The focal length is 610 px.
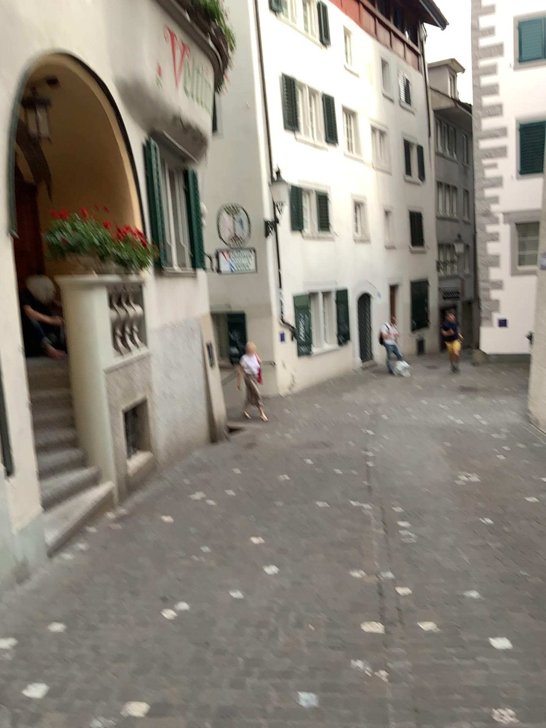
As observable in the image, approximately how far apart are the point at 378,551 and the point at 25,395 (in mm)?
2815

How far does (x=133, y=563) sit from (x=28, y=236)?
2.66m

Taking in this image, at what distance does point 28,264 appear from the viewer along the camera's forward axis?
4.93m

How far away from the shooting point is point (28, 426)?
14.2 ft

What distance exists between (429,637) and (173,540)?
2.33 metres

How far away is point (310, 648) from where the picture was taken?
3135mm

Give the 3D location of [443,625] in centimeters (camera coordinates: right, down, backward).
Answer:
(92, 144, -331)

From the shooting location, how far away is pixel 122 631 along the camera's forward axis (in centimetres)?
333

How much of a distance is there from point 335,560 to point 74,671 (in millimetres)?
2020

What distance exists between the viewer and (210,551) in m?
4.60

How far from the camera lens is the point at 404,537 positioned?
474 cm

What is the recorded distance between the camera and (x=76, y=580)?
4.08m

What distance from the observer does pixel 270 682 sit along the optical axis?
2.81m

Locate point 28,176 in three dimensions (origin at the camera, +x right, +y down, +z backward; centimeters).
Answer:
(-193, -146, -477)

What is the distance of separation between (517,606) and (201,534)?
8.19ft

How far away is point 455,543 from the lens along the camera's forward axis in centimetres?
454

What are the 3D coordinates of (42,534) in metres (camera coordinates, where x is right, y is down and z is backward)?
(-1.73, 1.29, -4.55)
